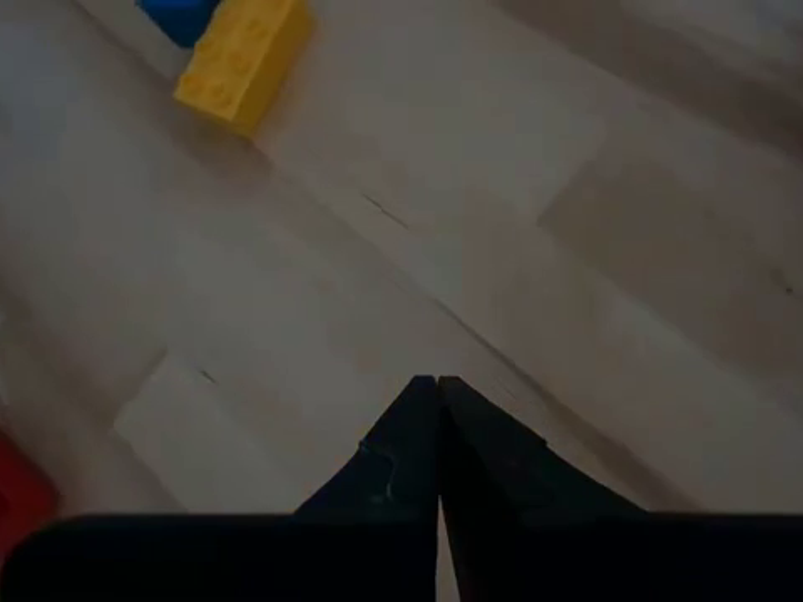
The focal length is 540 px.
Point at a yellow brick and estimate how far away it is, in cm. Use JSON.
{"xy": [253, 42], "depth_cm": 22.6}
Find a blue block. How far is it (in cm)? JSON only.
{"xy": [189, 25], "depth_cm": 23.7}
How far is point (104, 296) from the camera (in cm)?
24.6
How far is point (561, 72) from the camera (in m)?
0.216
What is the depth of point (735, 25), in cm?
20.4
